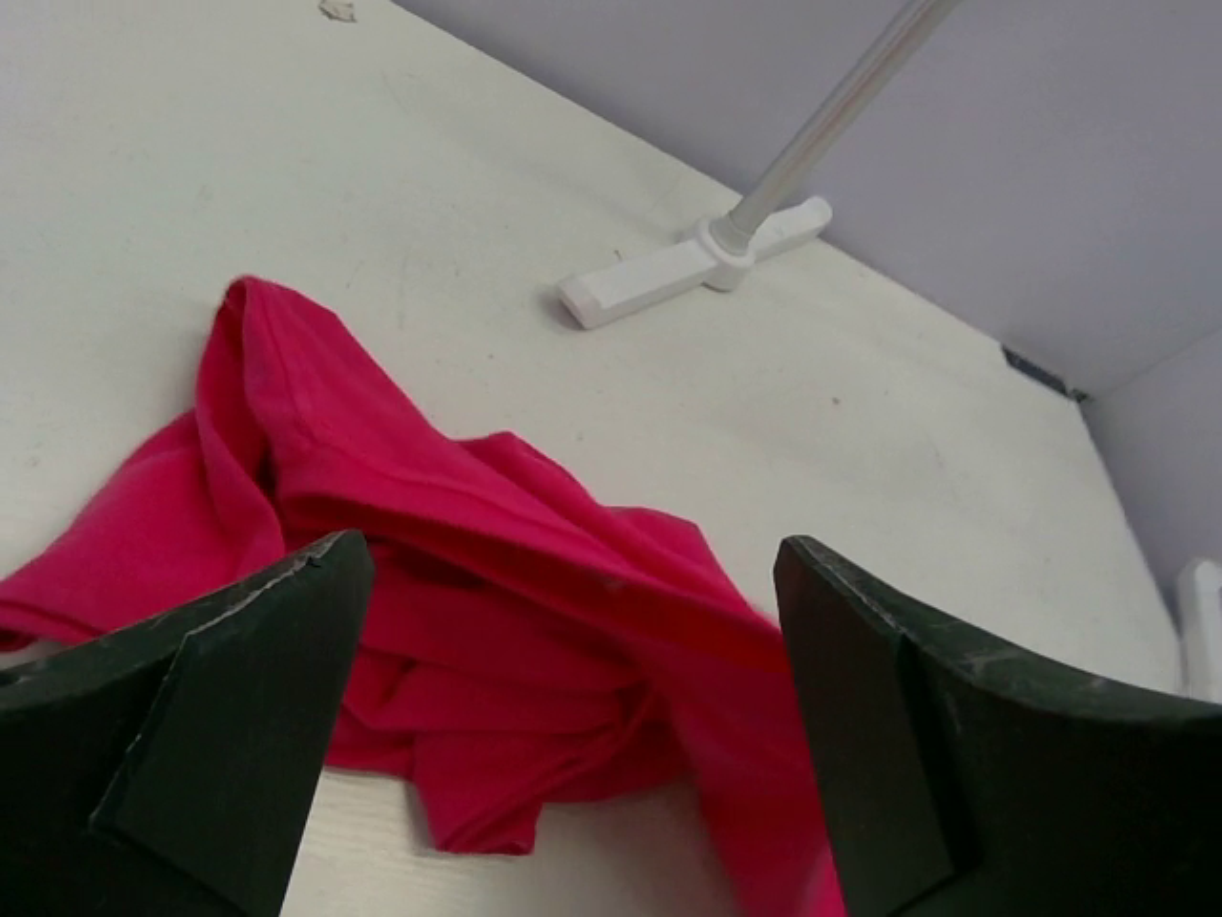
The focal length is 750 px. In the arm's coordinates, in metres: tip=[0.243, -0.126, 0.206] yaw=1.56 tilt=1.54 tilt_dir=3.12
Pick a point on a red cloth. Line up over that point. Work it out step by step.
Red cloth: at (562, 648)
Spot straight below the gripper: (326, 777)
Gap right in the image ≈ 0.072 m
Gap up in the image ≈ 0.051 m
Image right, in the arm's axes = (cos(yaw), sin(yaw)) = (cos(1.56), sin(1.56)) = (0.011, 1.000)
Image up, in the arm's axes = (-sin(yaw), cos(yaw)) = (-1.000, 0.011)
Move = gap right × image right + gap up × image up = 0.072 × (0.011, 1.000) + 0.051 × (-1.000, 0.011) = (-0.050, 0.073) m
New position = tip + move = (0.243, -0.126) + (-0.050, 0.073) = (0.193, -0.053) m
Length of the move = √((-0.050)² + 0.073²) = 0.088 m
Already lined up (within 0.02 m)? 0.088 ≥ 0.02, so no
